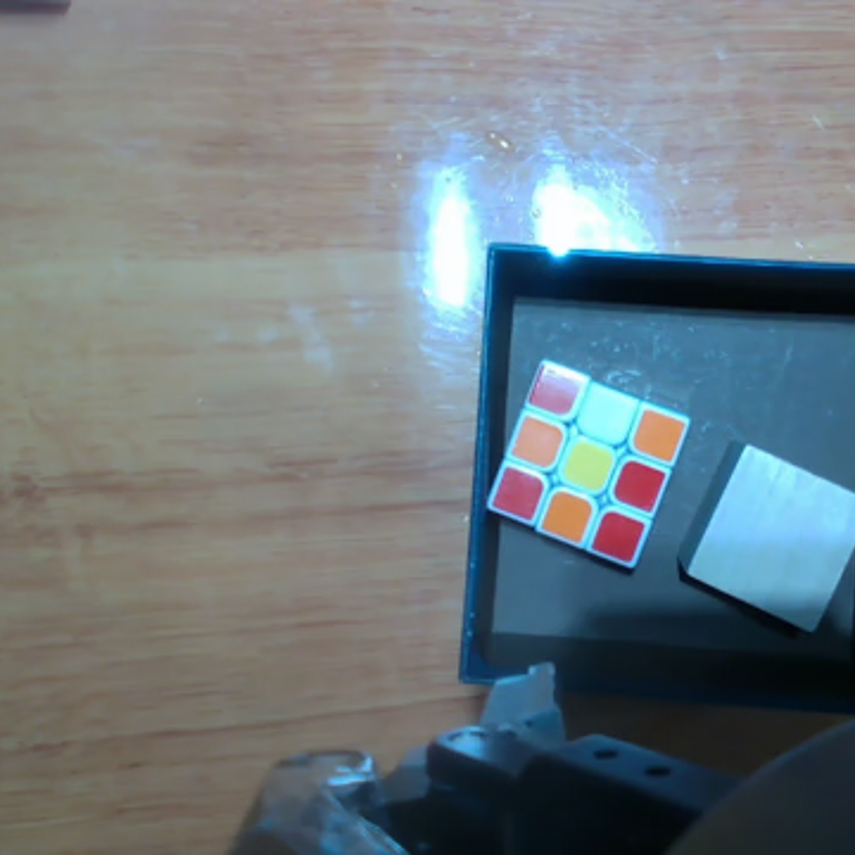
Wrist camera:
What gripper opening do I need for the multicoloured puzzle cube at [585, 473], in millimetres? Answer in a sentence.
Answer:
A grasp on the multicoloured puzzle cube at [585, 473] requires a jaw opening of about 54 millimetres.
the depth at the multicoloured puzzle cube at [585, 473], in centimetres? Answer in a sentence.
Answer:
Seen from the camera, the multicoloured puzzle cube at [585, 473] lies at a depth of 36 centimetres.
